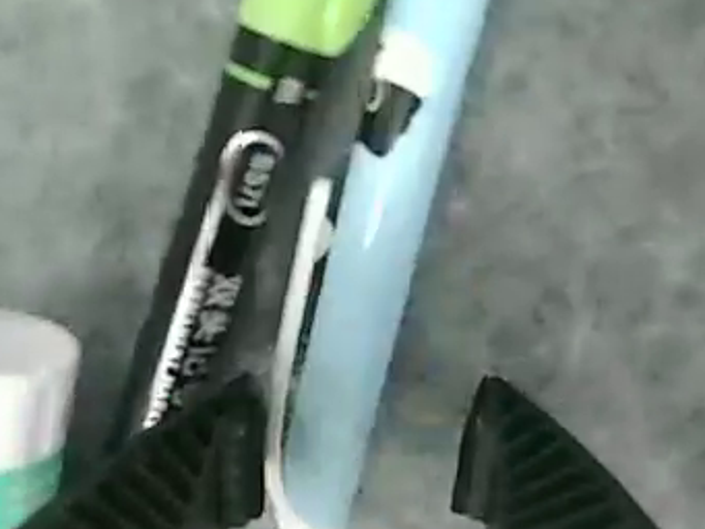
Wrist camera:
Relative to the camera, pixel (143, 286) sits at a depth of 12 centimetres.
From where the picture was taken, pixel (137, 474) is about 11 centimetres away.
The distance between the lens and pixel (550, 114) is 12 centimetres.
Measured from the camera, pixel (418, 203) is 11 centimetres away.
